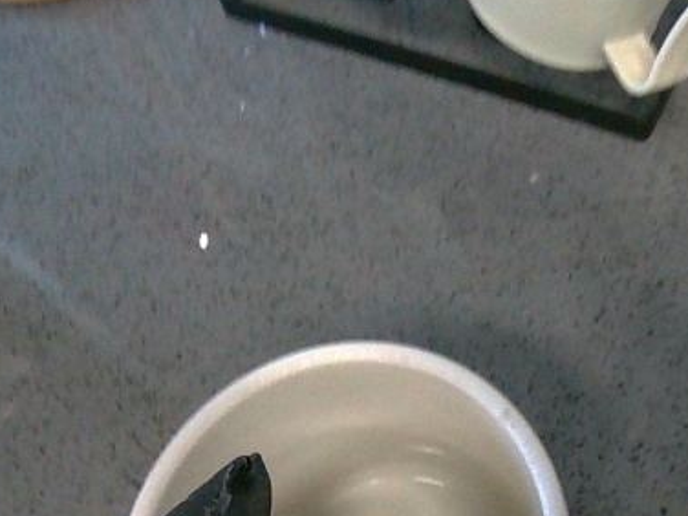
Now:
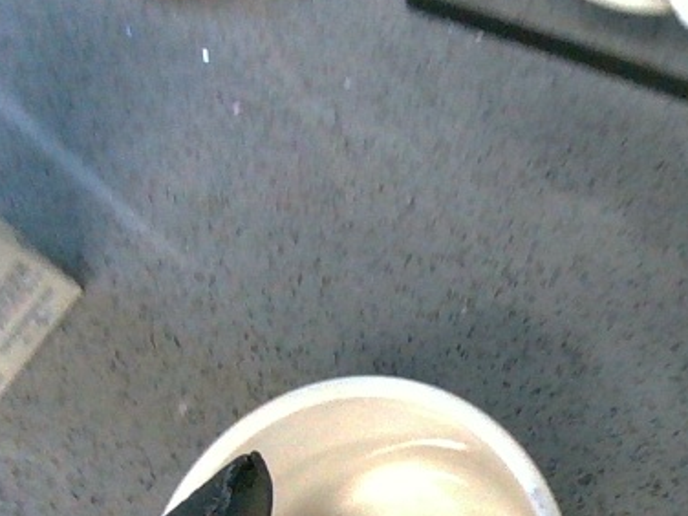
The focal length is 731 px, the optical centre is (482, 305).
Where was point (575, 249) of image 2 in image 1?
[348, 206]
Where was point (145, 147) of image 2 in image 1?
out of view
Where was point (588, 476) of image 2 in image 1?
hidden
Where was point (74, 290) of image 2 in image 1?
out of view
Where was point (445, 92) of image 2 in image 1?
[249, 81]
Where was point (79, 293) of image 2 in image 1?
out of view
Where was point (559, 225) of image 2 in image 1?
[335, 187]
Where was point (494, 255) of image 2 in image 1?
[274, 213]
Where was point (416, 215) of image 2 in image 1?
[208, 181]
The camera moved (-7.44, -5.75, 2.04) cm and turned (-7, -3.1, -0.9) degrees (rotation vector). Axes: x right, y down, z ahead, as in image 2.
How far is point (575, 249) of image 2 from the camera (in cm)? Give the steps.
Match in image 1: (348, 206)
Lens distortion: small
With the camera's turn undone = (348, 206) rotated by (7, 3.1, 0.9) degrees = (388, 112)
Shift in x = 388 − 575 = -187 px
Pixels from centre = 388 − 482 = -94 px
Depth = (focal length × move right − pixels from centre × move ahead) / shift = (731 × (-7.44) − (-94) × 2.04) / (-187) = (-5438.64 − (-191.76)) / (-187) = -5246.88 / (-187) = 28.1 cm
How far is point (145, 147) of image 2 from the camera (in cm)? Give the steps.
Match in image 1: out of view, so can't triangulate
Depth ≈ 31.8 cm
